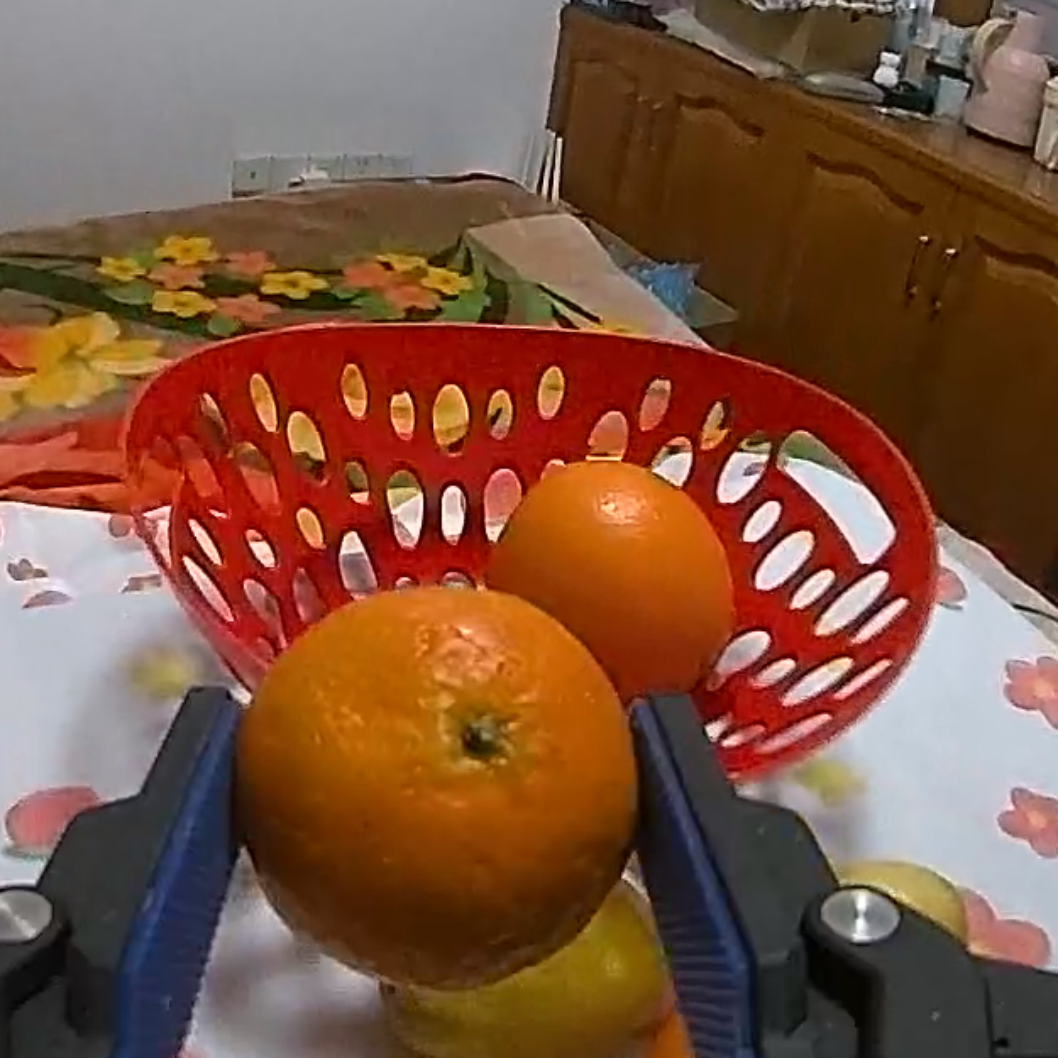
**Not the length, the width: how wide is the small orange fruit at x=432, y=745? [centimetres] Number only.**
4.2

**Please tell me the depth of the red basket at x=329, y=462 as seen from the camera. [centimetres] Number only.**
38.3

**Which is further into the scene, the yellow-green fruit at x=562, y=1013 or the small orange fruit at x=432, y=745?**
yellow-green fruit

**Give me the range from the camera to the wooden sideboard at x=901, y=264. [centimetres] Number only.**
153.9

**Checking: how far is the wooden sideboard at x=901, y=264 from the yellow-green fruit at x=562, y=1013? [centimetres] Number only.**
156.2

